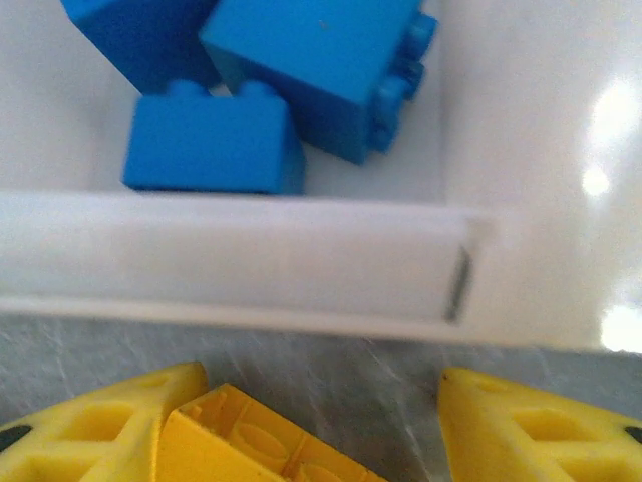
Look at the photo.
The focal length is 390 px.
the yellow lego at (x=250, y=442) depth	71 mm.
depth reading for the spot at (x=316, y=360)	99 mm.
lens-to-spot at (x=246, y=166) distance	75 mm.
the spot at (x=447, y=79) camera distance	105 mm.
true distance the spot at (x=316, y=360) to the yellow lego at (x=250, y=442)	31 mm.
